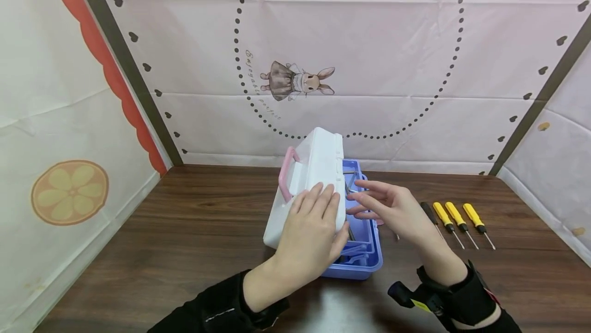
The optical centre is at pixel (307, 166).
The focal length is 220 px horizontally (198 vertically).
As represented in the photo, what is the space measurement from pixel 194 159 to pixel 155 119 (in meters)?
0.16

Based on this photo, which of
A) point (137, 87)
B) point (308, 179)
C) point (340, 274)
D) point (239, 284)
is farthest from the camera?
point (137, 87)

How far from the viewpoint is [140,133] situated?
569mm

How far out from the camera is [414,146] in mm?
637

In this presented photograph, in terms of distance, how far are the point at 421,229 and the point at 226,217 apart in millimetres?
428

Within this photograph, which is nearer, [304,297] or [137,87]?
[304,297]

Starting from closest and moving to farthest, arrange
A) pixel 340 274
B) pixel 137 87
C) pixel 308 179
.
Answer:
pixel 308 179 → pixel 340 274 → pixel 137 87

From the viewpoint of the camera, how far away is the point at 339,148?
17.01 inches

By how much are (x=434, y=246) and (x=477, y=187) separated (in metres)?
0.50

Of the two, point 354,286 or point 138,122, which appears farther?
point 138,122

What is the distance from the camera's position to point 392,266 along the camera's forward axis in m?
0.44

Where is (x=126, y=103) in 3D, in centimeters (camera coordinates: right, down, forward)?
(-41.5, -16.1, 51.7)

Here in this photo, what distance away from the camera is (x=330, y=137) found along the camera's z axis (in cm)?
45.1

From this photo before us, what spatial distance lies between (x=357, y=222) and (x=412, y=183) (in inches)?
13.37

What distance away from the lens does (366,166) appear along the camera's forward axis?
0.67 meters

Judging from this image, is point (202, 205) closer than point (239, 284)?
No

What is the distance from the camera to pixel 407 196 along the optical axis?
29.2 cm

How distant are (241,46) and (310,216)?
429 millimetres

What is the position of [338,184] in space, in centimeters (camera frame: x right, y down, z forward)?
(4.8, 3.1, 34.5)

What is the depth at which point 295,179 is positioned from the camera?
40.3 centimetres

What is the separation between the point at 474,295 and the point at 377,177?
446 millimetres

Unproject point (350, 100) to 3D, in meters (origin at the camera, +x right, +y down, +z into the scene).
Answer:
(0.109, -0.184, 0.566)

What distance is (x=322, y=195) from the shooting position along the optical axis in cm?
29.7
